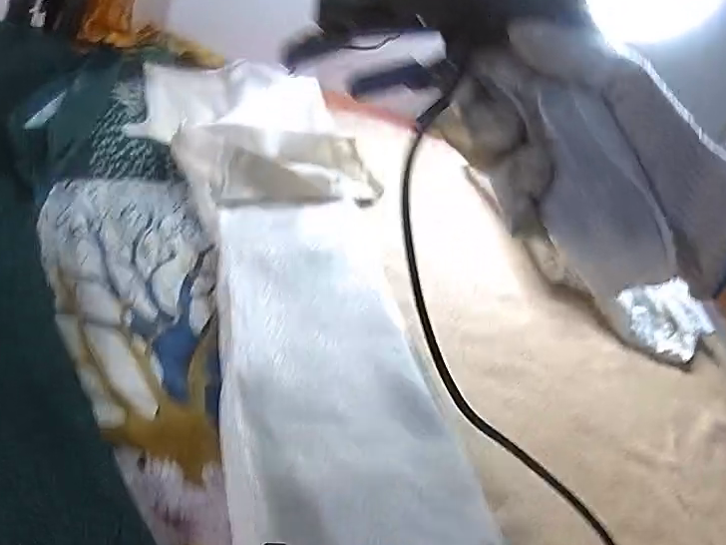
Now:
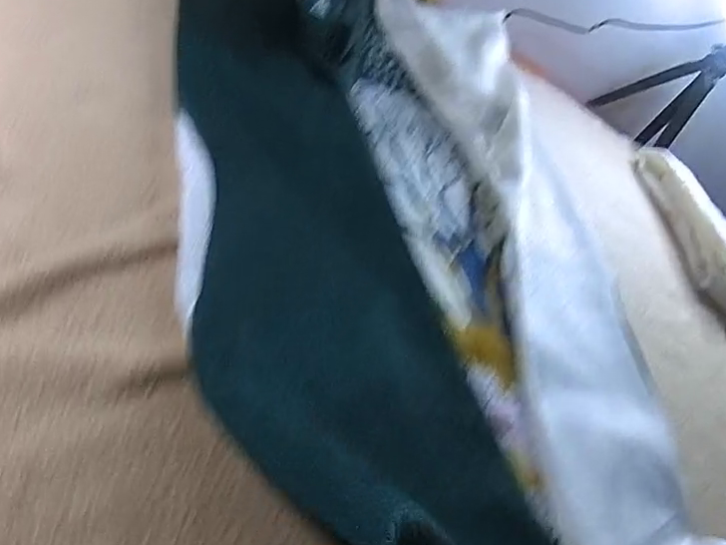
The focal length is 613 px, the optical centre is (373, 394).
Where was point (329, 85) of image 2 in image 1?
[29, 199]
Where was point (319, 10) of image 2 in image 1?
[32, 121]
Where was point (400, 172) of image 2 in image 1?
[100, 266]
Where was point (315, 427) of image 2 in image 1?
out of view
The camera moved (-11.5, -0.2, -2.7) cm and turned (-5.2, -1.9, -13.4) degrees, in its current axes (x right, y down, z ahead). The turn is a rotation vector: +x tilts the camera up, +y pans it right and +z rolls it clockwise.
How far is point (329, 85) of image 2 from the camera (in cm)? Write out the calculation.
Same point in image 1: (29, 199)
Lens distortion: too large to triangulate
Depth: about 28.5 cm
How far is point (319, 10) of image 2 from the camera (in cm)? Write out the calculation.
Same point in image 1: (32, 121)
Lens distortion: too large to triangulate
Depth: about 31.1 cm
